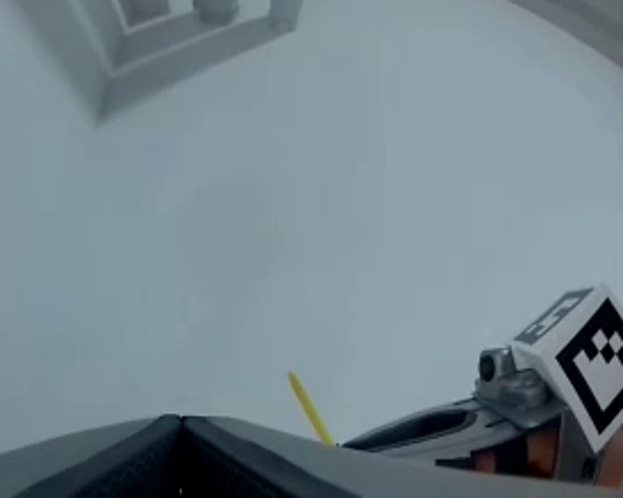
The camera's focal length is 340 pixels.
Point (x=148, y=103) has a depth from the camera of 85.1 centimetres.
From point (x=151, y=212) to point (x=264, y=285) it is 35.0 centimetres.
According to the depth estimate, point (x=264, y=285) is 86.1 centimetres from the camera.
